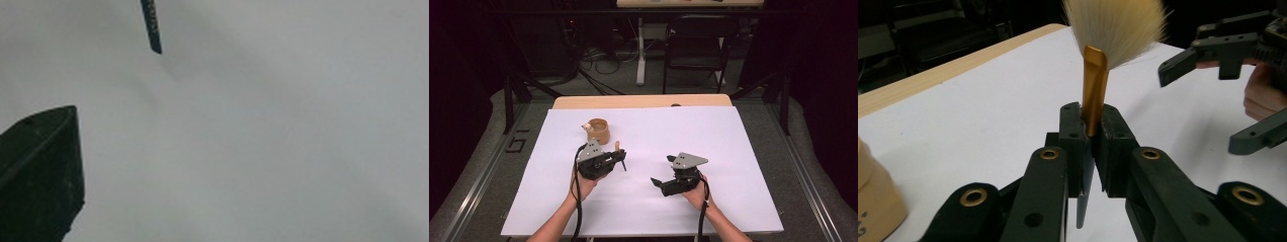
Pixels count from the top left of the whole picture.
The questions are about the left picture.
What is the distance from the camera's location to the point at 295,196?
0.596ft

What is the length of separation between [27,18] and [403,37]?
239 millimetres

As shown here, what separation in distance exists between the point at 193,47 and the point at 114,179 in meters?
0.098

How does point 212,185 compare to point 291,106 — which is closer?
point 212,185

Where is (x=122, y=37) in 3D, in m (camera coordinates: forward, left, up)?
(0.255, 0.056, 0.051)

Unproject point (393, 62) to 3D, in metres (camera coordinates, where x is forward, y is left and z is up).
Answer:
(0.241, -0.105, 0.035)

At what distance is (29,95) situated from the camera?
0.222 m

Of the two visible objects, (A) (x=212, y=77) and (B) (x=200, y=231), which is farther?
(A) (x=212, y=77)

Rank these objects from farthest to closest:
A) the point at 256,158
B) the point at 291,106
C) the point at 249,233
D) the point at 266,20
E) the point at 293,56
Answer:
the point at 266,20, the point at 293,56, the point at 291,106, the point at 256,158, the point at 249,233

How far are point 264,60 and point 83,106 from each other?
10.3 centimetres

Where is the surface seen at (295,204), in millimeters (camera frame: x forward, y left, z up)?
(179, -35, -36)

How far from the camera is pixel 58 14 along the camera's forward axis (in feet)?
0.889

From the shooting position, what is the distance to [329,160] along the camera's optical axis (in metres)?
0.194

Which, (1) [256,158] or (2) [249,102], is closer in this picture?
(1) [256,158]

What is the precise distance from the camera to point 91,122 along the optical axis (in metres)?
0.210

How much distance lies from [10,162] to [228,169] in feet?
0.421

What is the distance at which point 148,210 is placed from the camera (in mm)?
178

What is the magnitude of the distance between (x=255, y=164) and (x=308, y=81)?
65mm

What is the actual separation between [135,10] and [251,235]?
0.171 meters

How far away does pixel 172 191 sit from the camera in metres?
0.184

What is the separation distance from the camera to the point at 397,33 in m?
0.258

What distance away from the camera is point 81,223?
17.3 centimetres

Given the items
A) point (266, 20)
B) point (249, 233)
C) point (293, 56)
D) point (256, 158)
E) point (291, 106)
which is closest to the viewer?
point (249, 233)
